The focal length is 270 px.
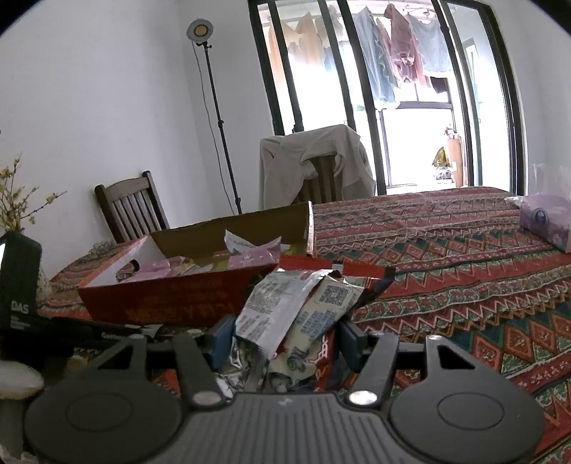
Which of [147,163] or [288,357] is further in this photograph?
[147,163]

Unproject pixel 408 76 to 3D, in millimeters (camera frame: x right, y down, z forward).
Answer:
(1456, -2162, 2358)

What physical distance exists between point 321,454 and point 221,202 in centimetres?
208.2

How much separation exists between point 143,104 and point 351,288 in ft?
5.141

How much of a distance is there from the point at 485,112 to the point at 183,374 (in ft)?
9.259

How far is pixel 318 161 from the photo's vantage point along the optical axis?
3.773 feet

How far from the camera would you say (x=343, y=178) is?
113.0 cm

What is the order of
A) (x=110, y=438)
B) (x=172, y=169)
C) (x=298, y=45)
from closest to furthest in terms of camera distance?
(x=110, y=438) → (x=172, y=169) → (x=298, y=45)

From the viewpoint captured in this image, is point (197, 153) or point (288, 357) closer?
point (288, 357)

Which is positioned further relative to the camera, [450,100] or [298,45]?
[450,100]

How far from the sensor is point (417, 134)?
3.029m

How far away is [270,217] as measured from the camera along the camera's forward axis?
453 mm

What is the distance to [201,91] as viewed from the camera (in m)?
1.666

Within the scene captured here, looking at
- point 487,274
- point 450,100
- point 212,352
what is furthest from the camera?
point 450,100

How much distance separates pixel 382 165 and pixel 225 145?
118.3 centimetres

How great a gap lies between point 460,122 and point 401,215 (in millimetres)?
3692

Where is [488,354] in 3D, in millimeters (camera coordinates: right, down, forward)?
(167, 79, 161)

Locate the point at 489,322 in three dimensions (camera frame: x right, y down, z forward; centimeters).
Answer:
(19.3, 6.1, 19.2)

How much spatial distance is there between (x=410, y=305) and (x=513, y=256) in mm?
201

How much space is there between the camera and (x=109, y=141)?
2.969ft

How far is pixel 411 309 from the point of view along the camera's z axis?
24.4cm

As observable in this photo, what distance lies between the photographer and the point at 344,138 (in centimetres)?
106.8

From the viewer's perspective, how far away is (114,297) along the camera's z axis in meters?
0.278
